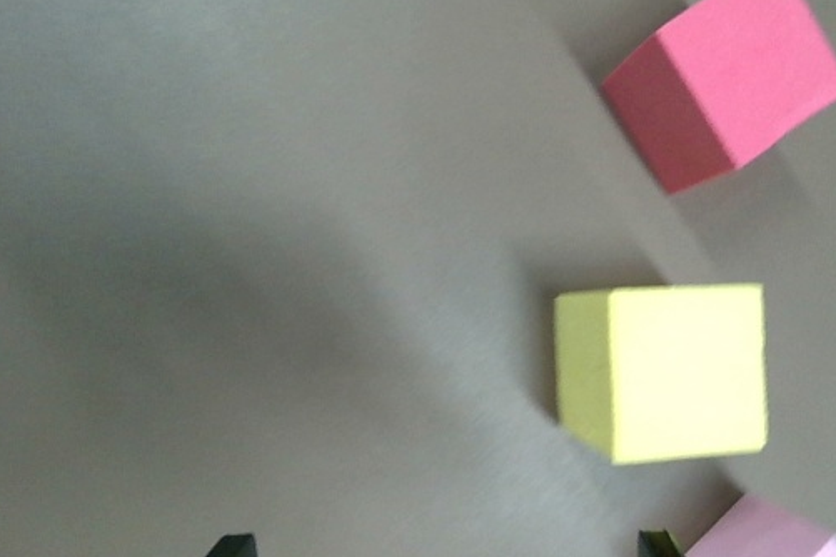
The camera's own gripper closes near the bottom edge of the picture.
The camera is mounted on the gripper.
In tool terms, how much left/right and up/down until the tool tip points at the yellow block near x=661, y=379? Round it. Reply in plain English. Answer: The gripper is lined up with the yellow block near x=661, y=379 once it moves 0.07 m right and 0.03 m up.
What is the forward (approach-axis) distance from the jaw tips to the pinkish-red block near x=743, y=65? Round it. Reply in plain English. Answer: Moving straight along its axis, the tool tip reaches the level of the pinkish-red block near x=743, y=65 after 0.09 m.
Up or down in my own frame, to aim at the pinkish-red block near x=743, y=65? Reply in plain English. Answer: To face the pinkish-red block near x=743, y=65 head-on, the arm should shift in its camera frame up.
